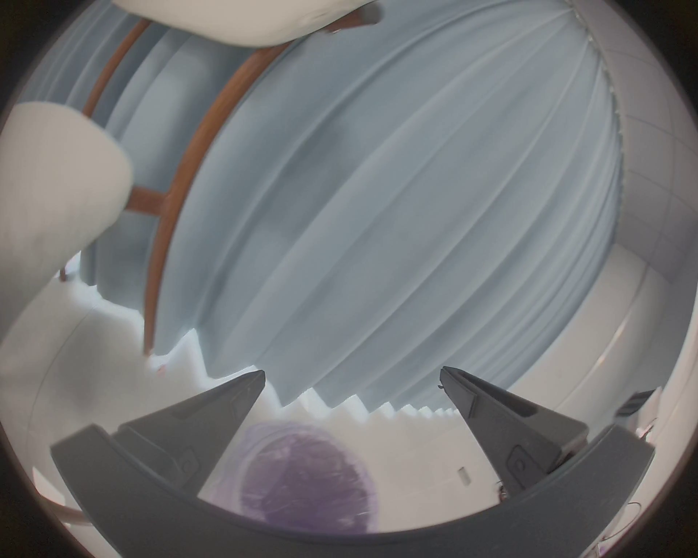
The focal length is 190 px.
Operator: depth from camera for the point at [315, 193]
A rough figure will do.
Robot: 0.25 meters, roughly.
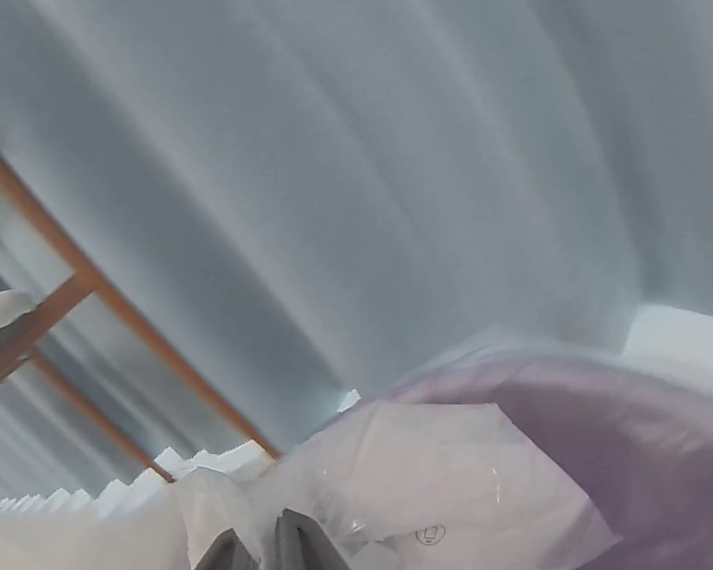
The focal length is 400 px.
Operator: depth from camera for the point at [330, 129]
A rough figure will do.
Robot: 0.34 meters, roughly.
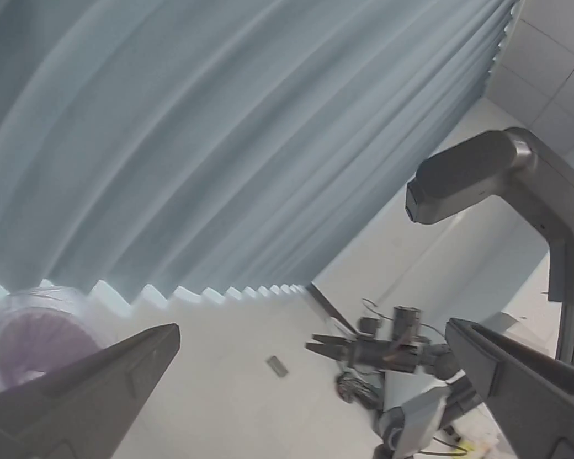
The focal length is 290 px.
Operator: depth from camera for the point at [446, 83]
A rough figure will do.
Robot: 1.37 meters, roughly.
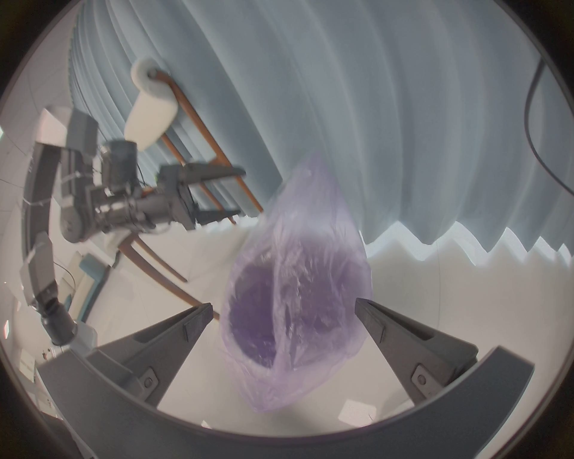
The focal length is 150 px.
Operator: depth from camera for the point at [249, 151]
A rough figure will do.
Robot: 0.43 meters, roughly.
